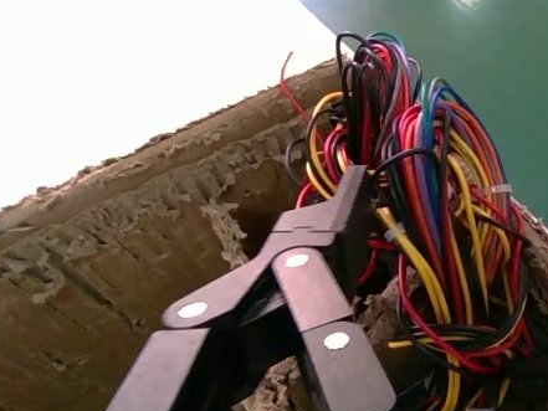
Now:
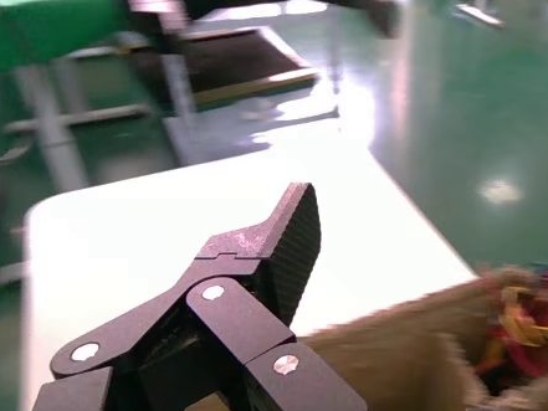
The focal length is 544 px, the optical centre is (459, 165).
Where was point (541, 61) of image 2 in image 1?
out of view
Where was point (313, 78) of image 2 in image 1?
out of view
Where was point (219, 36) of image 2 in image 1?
out of view
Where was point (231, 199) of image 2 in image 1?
[43, 37]
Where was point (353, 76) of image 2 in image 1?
out of view
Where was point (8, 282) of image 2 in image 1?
out of view
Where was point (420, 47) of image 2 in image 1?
out of view
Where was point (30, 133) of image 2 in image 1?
out of view
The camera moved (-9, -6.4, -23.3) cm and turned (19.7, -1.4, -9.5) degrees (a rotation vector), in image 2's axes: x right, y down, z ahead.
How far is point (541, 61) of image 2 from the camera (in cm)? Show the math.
In image 1: out of view, so can't triangulate
Depth by eye ≈ 320.2 cm
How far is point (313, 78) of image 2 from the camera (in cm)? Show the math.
In image 1: out of view, so can't triangulate
Depth by eye ≈ 187.2 cm
